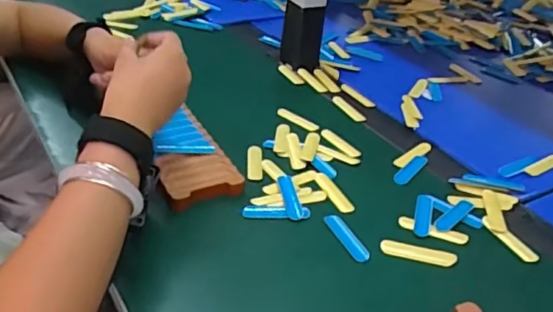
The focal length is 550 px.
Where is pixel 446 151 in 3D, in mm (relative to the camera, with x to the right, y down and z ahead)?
(190, -5, 620)

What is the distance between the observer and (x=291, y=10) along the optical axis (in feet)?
2.40

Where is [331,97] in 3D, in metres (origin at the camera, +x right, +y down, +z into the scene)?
(0.070, -0.075, 0.709)

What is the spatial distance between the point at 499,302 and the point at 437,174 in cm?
15.7

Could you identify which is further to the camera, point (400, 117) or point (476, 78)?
point (476, 78)

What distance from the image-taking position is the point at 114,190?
0.40m

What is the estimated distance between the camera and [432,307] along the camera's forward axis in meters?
0.45

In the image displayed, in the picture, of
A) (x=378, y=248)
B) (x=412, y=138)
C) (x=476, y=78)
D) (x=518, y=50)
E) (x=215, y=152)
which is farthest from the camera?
(x=518, y=50)

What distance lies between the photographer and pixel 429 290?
0.46m

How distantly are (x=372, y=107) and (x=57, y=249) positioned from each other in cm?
44.8

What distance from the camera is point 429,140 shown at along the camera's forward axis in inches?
25.14

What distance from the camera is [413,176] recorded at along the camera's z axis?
574 millimetres

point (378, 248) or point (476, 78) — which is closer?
point (378, 248)

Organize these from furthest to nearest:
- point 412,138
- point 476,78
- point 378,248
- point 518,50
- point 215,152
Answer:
point 518,50
point 476,78
point 412,138
point 215,152
point 378,248

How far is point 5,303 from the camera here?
32.7 cm

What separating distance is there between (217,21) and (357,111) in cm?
32.7

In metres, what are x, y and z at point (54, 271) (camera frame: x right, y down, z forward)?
(-0.139, 0.072, 0.347)

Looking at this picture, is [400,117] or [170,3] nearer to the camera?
[400,117]

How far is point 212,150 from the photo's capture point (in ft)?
1.87

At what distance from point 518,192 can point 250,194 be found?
271 millimetres

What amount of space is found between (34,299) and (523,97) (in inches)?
25.67

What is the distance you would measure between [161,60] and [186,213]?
0.14 meters

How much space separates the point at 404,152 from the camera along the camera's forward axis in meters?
0.61
